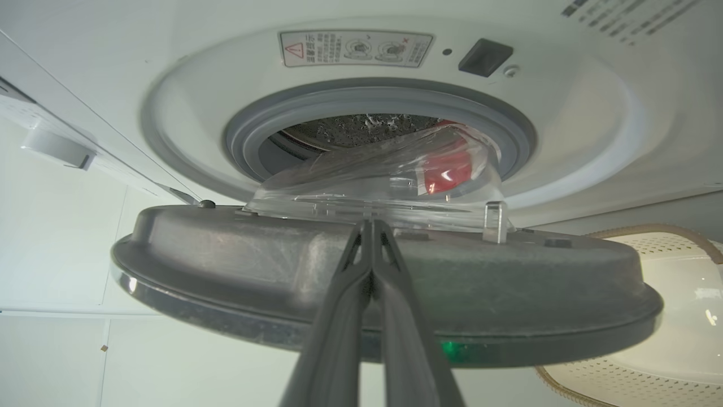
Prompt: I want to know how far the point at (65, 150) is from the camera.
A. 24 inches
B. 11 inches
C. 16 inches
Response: B. 11 inches

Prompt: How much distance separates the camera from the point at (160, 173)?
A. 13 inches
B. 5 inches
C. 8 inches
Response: A. 13 inches

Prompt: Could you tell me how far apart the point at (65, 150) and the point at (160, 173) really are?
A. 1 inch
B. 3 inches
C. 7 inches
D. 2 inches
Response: B. 3 inches

